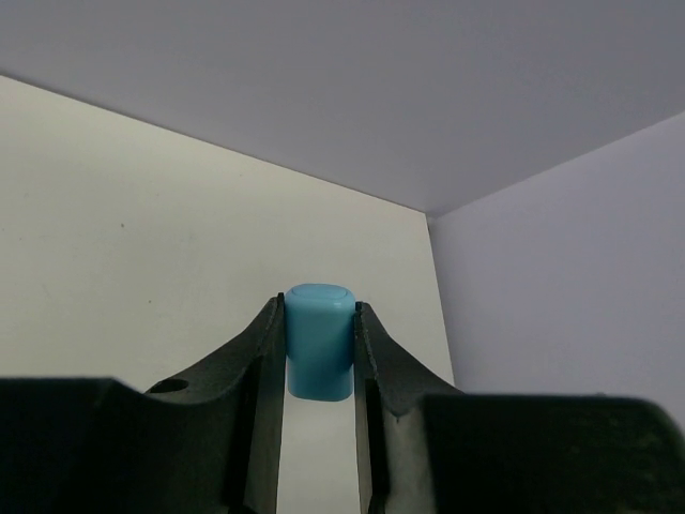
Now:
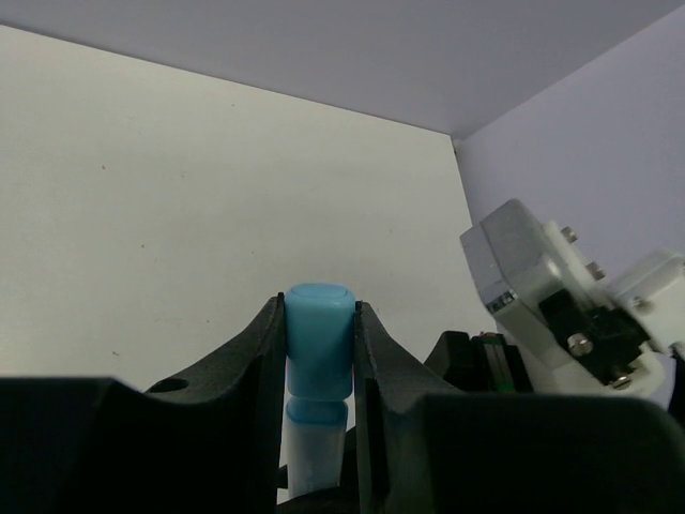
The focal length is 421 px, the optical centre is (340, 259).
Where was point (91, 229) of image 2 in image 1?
[102, 283]
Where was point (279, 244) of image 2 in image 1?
hidden
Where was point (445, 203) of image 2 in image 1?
[418, 276]
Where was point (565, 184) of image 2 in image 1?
[524, 270]
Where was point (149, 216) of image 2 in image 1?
[156, 274]
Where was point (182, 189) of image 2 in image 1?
[188, 249]
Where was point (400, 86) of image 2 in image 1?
[388, 171]
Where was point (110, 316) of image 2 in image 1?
[111, 368]
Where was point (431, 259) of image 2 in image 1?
[403, 327]
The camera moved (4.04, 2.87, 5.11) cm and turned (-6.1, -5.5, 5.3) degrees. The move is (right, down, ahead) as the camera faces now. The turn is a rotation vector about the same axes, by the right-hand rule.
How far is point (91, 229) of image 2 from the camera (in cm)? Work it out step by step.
Same point in image 1: (102, 283)
Lens distortion: small
Without the rotation = (102, 283) rotated by (6.1, 5.5, -5.3) degrees = (154, 257)
Disparity in x = 154 − 91 = 63 px
Pixels from centre = 154 − 340 = -186 px
Depth = (focal length × move right − pixels from centre × move ahead) ÷ disparity = (421 × 4.04 − (-186) × 5.11) ÷ 63 = (1700.84 − (-950.46)) ÷ 63 = 2651.3 ÷ 63 = 42.1 cm
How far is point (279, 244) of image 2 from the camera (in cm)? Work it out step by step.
Same point in image 1: hidden, so can't triangulate
Estimated depth ≈ 53.6 cm
